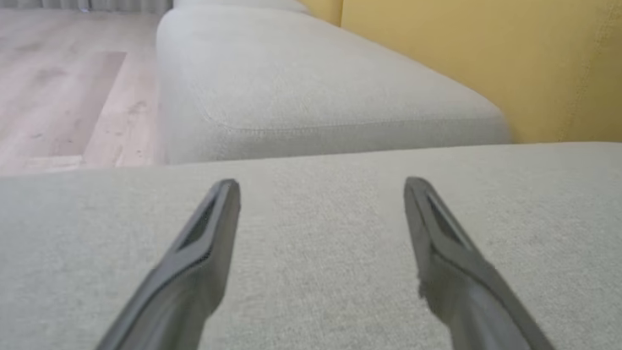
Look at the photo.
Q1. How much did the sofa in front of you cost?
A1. I can't tell what the sofa cost from this photo.

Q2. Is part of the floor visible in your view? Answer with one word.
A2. Yes

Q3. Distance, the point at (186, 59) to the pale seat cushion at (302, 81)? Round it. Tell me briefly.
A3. 30 centimeters

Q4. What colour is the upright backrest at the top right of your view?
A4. The backrest is yellow.

